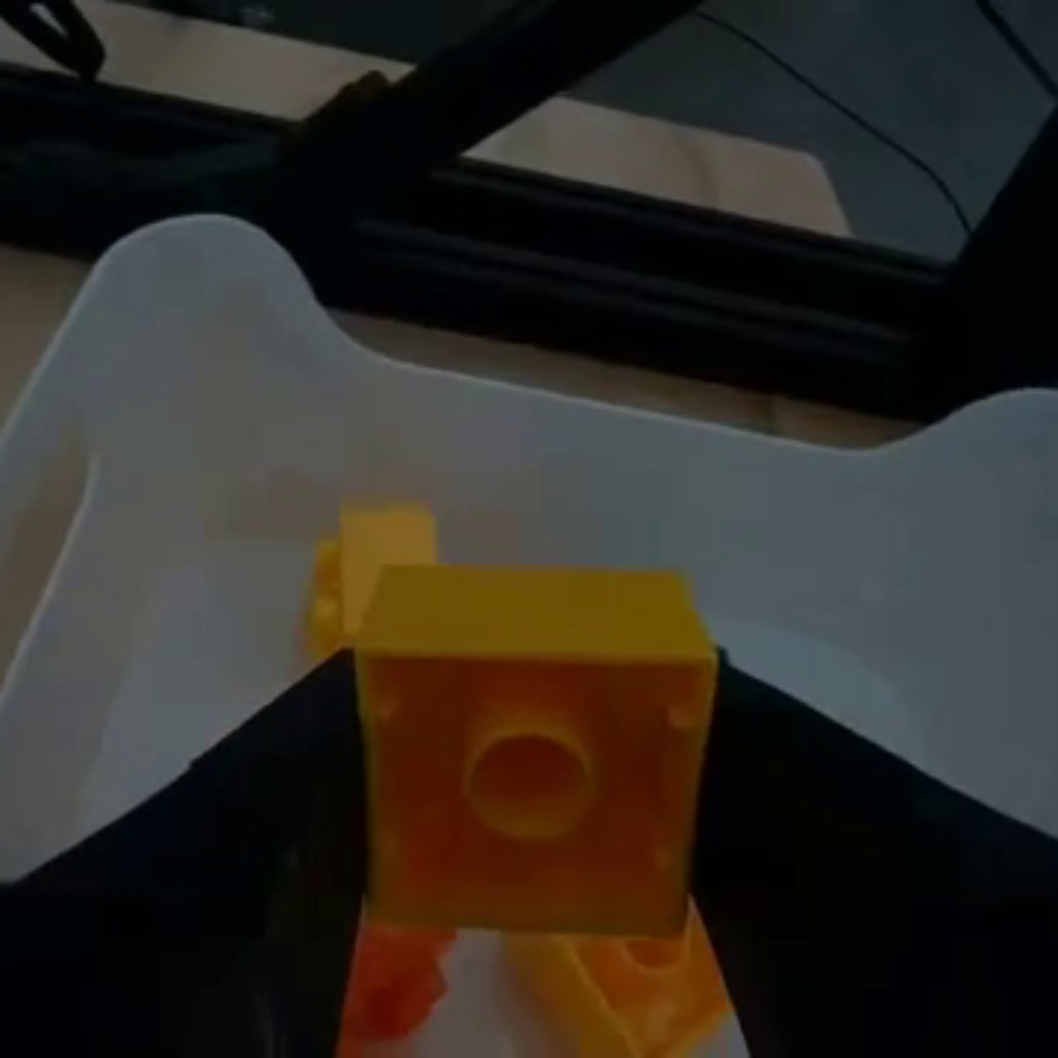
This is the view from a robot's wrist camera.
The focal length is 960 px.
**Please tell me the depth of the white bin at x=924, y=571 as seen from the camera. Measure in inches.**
7.8in

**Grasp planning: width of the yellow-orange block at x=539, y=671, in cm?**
3.0cm

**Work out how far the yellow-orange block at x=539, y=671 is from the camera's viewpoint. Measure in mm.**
84mm

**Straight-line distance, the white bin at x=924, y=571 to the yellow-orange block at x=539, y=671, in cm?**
14.7cm

